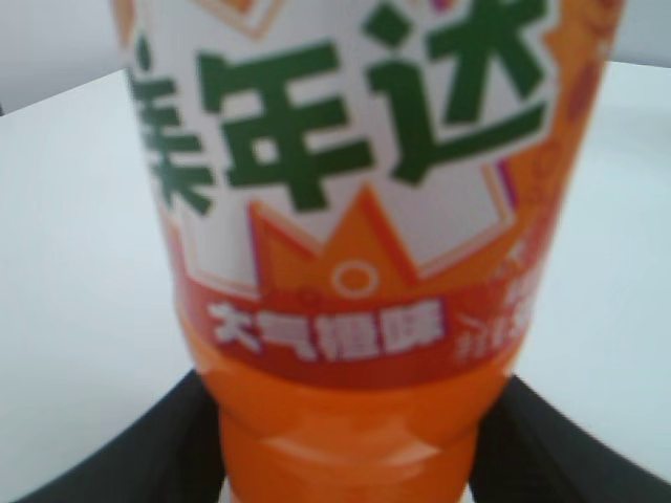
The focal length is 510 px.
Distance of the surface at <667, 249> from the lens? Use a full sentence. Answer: From the viewpoint of this photo, the surface at <667, 249> is 233 mm away.
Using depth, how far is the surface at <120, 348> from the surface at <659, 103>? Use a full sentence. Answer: The real-world distance between the surface at <120, 348> and the surface at <659, 103> is approximately 382 mm.
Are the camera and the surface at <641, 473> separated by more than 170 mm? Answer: no
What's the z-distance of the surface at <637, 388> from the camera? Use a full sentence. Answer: Looking through the camera, the surface at <637, 388> is about 172 mm away.
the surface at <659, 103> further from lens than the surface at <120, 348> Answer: yes
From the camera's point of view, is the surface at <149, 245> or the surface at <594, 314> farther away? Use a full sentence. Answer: Out of the surface at <594, 314> and the surface at <149, 245>, the one further from the camera is the surface at <149, 245>.
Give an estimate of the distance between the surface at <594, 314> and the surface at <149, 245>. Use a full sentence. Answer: The vector from the surface at <594, 314> to the surface at <149, 245> has a length of 187 mm.
